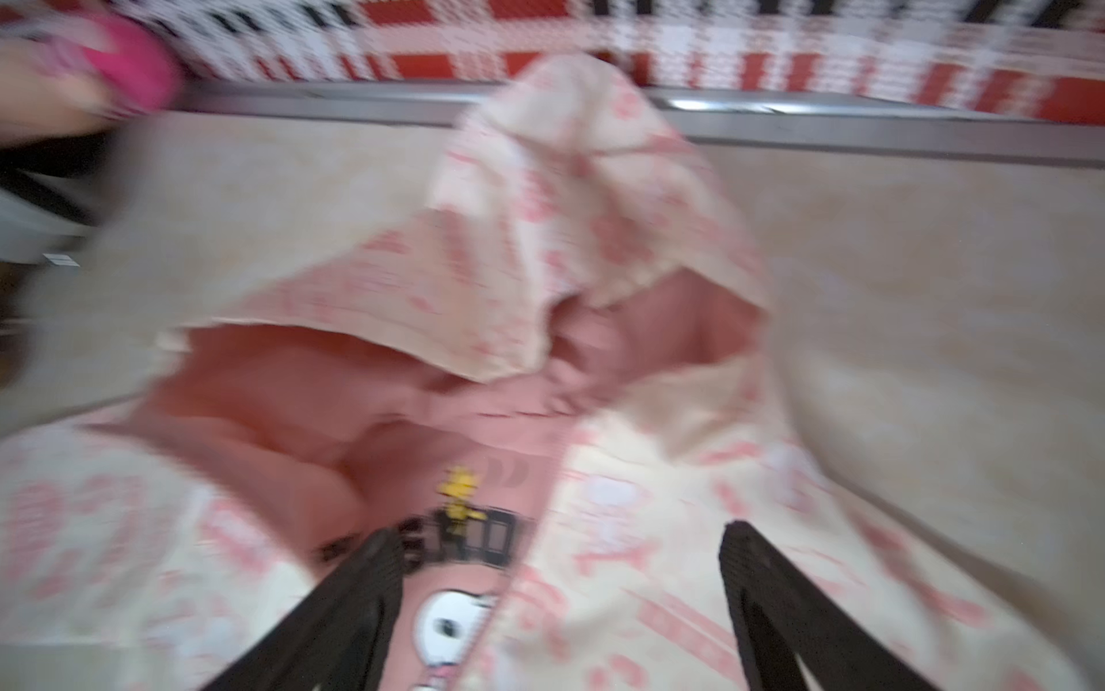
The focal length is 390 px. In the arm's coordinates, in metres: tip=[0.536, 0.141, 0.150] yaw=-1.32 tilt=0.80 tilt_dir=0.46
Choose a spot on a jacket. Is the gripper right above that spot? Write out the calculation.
Jacket: at (658, 539)
Spot straight below the gripper: (603, 518)
Error right in the picture ≈ 0.027 m
Error up in the picture ≈ -0.009 m
Picture right, in the arm's axes = (cos(yaw), sin(yaw)) = (cos(-1.32), sin(-1.32)) = (0.248, -0.969)
Picture up, in the arm's axes = (-sin(yaw), cos(yaw)) = (0.969, 0.248)
Move = error right × picture right + error up × picture up = 0.027 × (0.248, -0.969) + (-0.009) × (0.969, 0.248) = (-0.002, -0.028) m
New position = tip + move = (0.536, 0.141) + (-0.002, -0.028) = (0.534, 0.113) m
Length of the move = √((-0.002)² + (-0.028)²) = 0.028 m
Lined up (within 0.02 m)? 0.028 ≥ 0.02, so no
